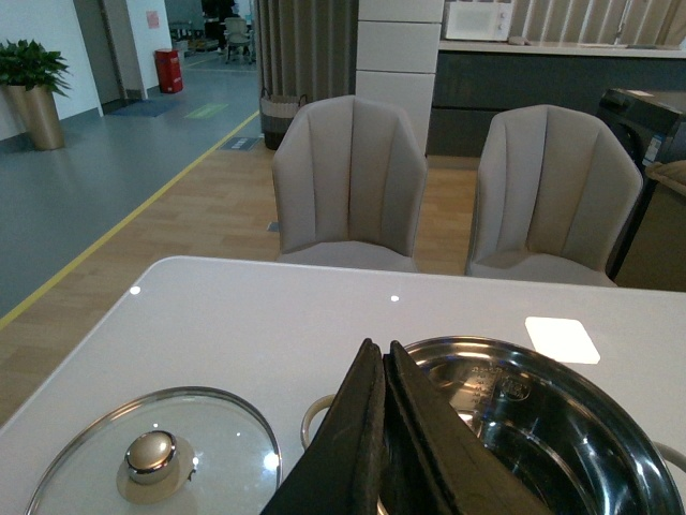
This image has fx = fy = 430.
Measured from the camera, the point at <276, 411> is 52 cm away.
Measured from the camera, the point at <516, 338> is 65 cm away.
Measured from the camera, the point at <382, 265> is 137 cm away.
Measured from the camera, the point at <280, 376> is 57 cm away.
Measured from the camera, the point at <579, 205> is 133 cm away.
Measured from the camera, the point at <549, 250> is 143 cm away.
A string stretched from the point at <579, 205> to the point at <516, 338> would measure 88 cm.
The z-distance from the camera to the point at <57, 474> is 44 cm.
